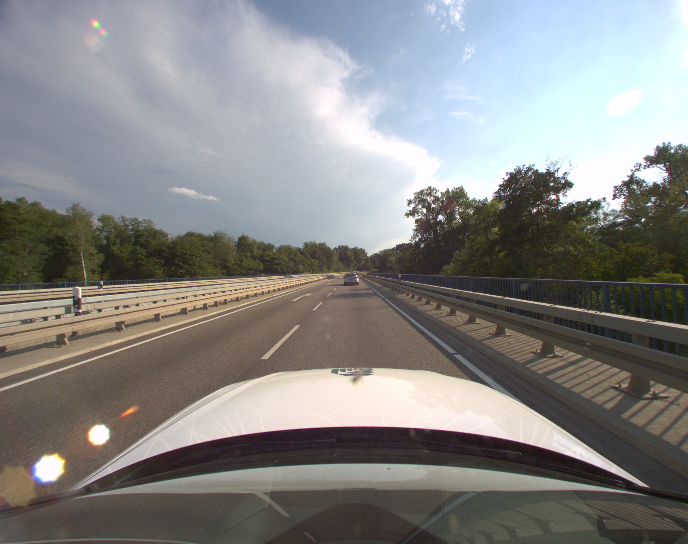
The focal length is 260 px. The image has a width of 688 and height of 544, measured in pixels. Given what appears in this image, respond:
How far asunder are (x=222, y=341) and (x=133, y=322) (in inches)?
171

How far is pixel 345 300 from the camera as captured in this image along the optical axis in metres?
13.8

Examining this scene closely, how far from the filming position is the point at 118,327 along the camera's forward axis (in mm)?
6832

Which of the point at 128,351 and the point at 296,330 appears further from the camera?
the point at 296,330

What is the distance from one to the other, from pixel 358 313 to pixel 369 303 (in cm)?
294

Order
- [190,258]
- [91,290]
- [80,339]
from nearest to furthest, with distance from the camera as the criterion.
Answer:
[80,339], [91,290], [190,258]

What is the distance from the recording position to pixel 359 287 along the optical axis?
77.9 feet

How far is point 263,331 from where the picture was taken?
6863 mm

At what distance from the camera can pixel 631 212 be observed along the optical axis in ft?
124

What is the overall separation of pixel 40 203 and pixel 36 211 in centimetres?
276

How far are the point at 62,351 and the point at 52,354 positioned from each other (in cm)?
15

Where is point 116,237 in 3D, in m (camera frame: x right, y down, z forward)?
(-66.91, -9.44, 74.13)

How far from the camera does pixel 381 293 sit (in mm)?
16811

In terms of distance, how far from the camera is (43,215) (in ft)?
168

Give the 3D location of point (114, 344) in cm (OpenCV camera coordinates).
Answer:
(-519, 162, 571)

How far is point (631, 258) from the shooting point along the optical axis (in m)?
23.8

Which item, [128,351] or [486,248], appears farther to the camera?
[486,248]

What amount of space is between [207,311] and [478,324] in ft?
30.6

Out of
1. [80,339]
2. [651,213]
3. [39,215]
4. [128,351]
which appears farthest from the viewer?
[39,215]

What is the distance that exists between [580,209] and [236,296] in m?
29.7

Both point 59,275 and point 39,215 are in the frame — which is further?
point 59,275

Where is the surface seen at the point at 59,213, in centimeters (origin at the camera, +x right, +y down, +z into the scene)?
(-5860, -1131, 5204)

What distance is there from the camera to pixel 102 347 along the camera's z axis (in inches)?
216
